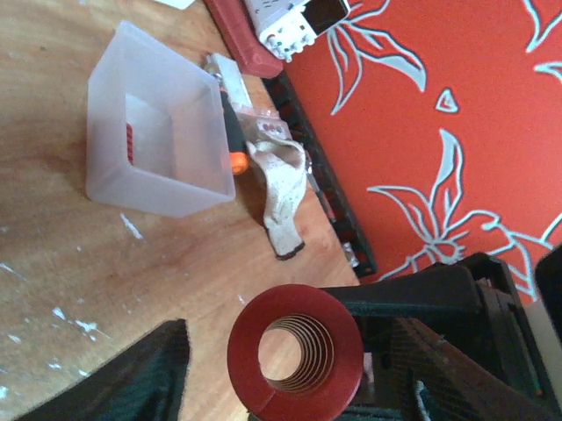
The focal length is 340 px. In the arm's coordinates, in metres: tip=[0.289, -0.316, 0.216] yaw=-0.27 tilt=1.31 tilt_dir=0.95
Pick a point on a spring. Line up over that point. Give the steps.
Spring: pixel (346, 349)
Where the gripper would land: (14, 414)
Offset right in the picture ≈ 0.012 m
Offset up in the picture ≈ -0.004 m
Picture right, in the arm's axes = (cos(yaw), sin(yaw)) = (cos(-0.27), sin(-0.27)) = (0.964, -0.267)
Picture up, in the arm's axes = (-sin(yaw), cos(yaw)) = (0.267, 0.964)
Move = offset right × picture right + offset up × picture up = 0.012 × (0.964, -0.267) + (-0.004) × (0.267, 0.964) = (0.011, -0.007) m
New position = tip + move = (0.289, -0.316) + (0.011, -0.007) = (0.300, -0.323) m
Distance to move = √(0.011² + (-0.007)²) = 0.013 m
Already lined up (within 0.02 m)? 0.013 < 0.02, so yes
